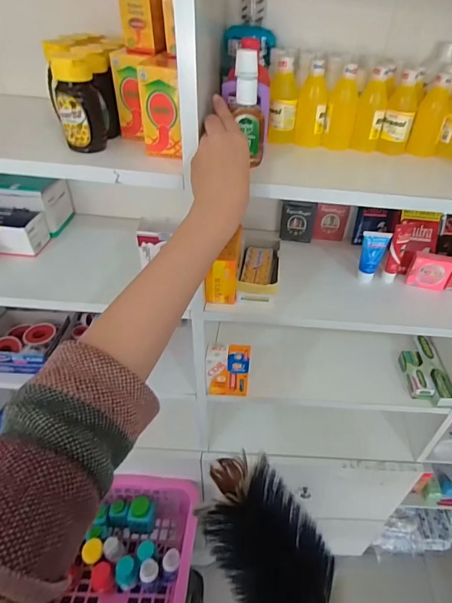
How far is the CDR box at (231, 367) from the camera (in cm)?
66.7
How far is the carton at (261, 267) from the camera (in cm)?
62.4
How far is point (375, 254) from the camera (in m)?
0.625
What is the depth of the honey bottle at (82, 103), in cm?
43.1
